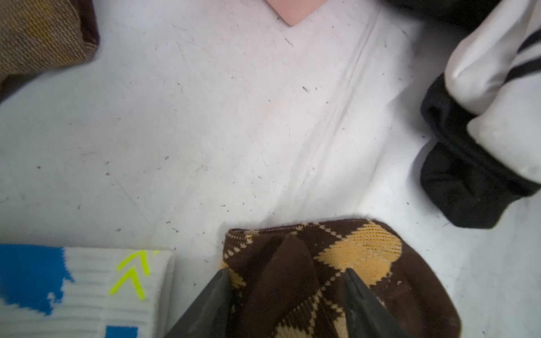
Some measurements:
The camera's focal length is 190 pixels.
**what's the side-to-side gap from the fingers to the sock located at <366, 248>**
0.045 meters right.

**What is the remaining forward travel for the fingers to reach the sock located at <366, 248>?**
0.009 meters.

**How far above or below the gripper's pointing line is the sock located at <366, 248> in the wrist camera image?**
0.009 meters up.

